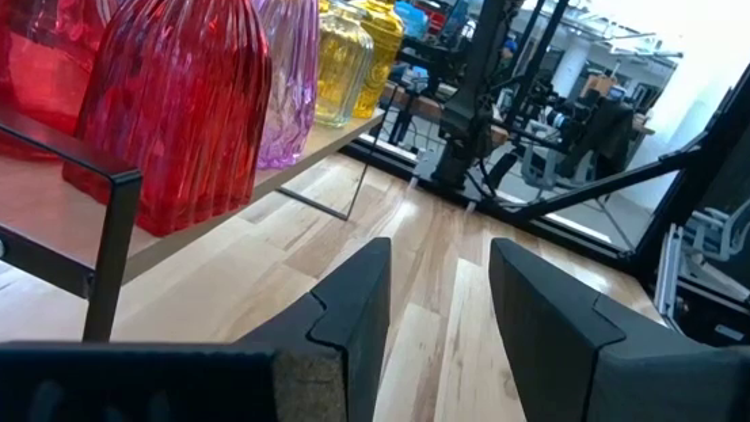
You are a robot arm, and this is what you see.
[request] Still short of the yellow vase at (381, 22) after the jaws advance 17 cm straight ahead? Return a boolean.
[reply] True
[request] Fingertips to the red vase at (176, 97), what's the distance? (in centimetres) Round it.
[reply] 11 cm
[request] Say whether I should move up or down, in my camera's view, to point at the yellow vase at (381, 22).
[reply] Up
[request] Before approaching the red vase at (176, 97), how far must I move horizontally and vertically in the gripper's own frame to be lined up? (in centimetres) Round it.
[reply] 9 cm to the left / 3 cm up
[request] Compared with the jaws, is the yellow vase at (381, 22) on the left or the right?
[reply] Left
